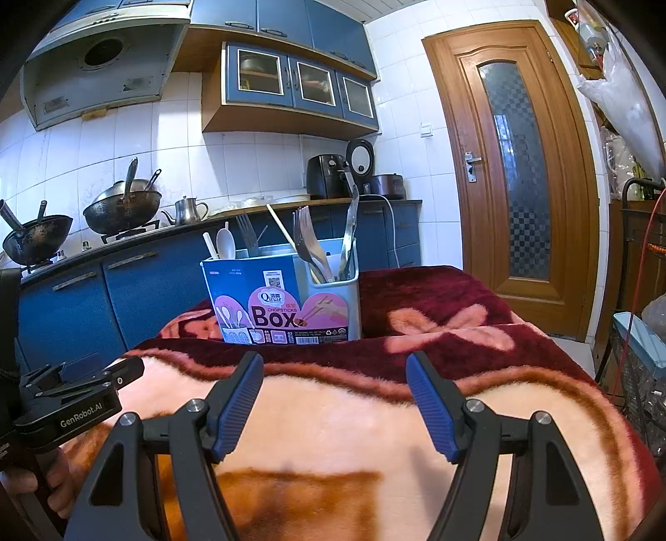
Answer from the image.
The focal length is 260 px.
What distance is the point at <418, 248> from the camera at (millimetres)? ~1560 millimetres
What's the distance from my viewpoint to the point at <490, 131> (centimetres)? ~100.3 centimetres
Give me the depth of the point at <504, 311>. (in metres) ~0.296 metres
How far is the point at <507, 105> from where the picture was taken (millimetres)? ~868 millimetres
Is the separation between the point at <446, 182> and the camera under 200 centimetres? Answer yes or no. Yes
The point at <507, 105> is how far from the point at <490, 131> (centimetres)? ~20.9 centimetres
